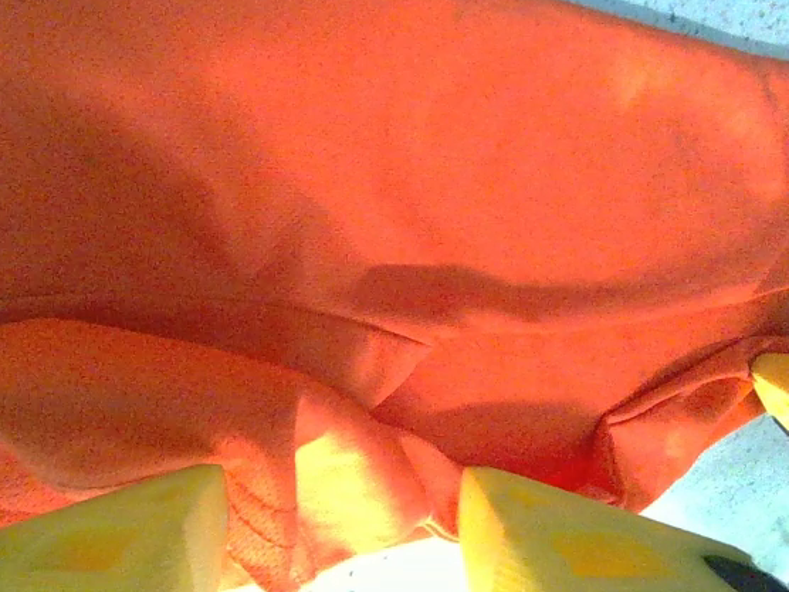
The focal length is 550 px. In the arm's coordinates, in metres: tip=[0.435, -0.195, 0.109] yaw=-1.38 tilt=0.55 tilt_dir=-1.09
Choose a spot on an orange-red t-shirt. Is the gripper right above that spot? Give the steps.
Orange-red t-shirt: at (335, 237)
Going straight down, the gripper lands at: (196, 326)
Error right in the picture ≈ 0.049 m
Error up in the picture ≈ 0.021 m
Picture right, in the arm's axes = (cos(yaw), sin(yaw)) = (cos(-1.38), sin(-1.38)) = (0.190, -0.982)
Picture up, in the arm's axes = (-sin(yaw), cos(yaw)) = (0.982, 0.190)
Move = error right · picture right + error up · picture up = 0.049 · (0.190, -0.982) + 0.021 · (0.982, 0.190) = (0.030, -0.044) m
Target = tip + move = (0.435, -0.195) + (0.030, -0.044) = (0.465, -0.239) m
Distance to move = √(0.030² + (-0.044)²) = 0.053 m
Lined up (within 0.02 m)? 0.053 ≥ 0.02, so no
